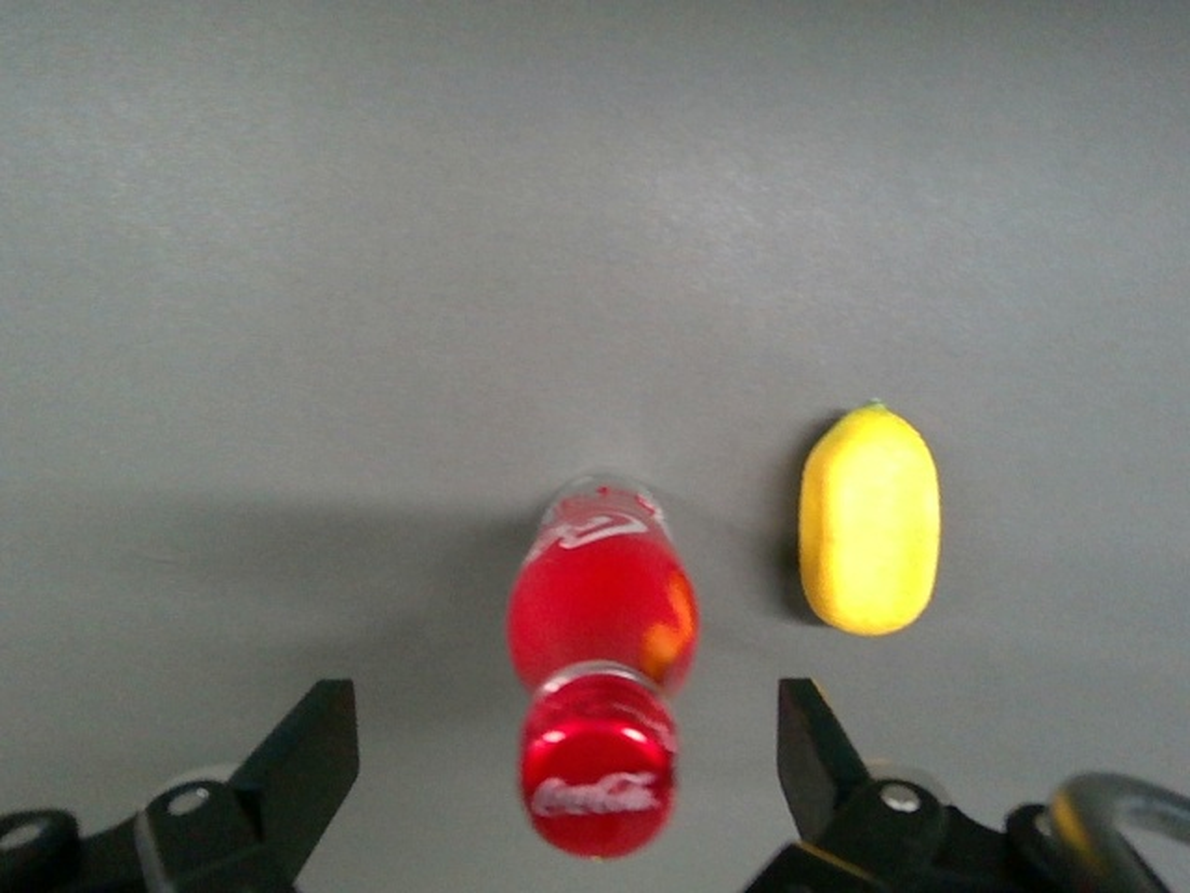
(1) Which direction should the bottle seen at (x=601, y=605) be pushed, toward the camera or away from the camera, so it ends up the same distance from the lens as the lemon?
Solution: away from the camera
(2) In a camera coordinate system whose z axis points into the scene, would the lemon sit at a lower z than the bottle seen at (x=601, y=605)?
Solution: no
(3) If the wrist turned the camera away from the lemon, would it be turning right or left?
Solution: left
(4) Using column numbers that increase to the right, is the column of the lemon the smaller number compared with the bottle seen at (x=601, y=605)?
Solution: no
